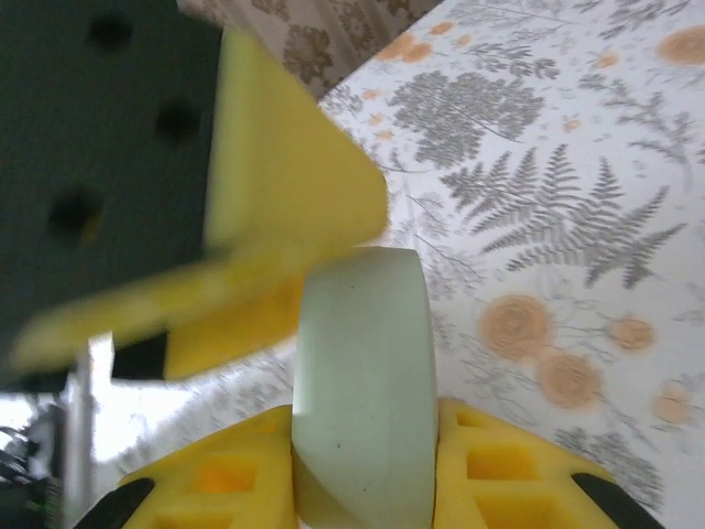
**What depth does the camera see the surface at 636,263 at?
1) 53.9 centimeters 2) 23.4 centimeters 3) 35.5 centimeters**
2)

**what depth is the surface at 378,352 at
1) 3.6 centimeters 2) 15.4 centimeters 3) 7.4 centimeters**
3)

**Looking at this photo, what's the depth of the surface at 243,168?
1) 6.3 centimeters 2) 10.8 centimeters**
1)

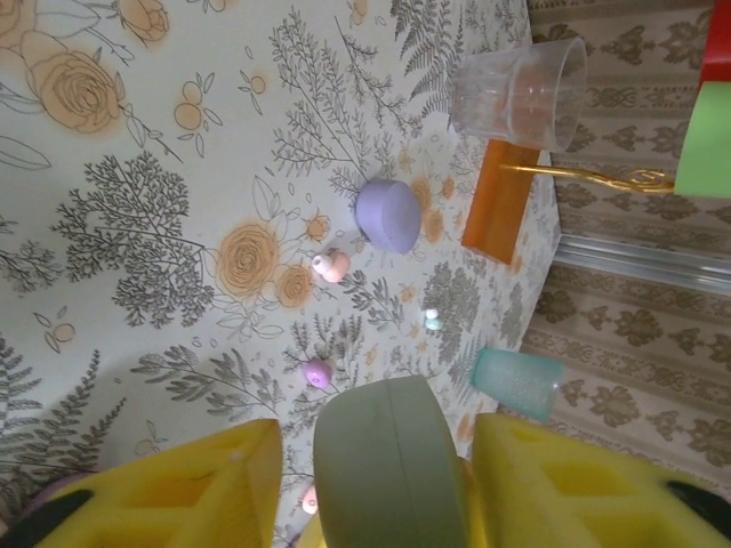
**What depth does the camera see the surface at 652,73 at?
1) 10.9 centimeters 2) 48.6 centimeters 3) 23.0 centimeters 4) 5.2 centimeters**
2)

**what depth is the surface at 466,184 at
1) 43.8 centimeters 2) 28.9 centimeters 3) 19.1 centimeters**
1)

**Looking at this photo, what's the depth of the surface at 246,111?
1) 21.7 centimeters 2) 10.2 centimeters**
1)

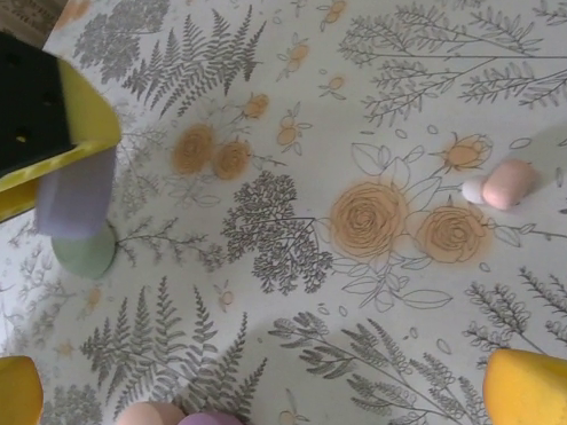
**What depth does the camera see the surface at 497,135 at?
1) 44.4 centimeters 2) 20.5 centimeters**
2)

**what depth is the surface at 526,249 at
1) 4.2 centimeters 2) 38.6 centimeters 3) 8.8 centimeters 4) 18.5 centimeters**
4)

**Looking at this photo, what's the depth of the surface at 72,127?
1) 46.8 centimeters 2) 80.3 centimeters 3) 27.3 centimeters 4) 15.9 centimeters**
4)

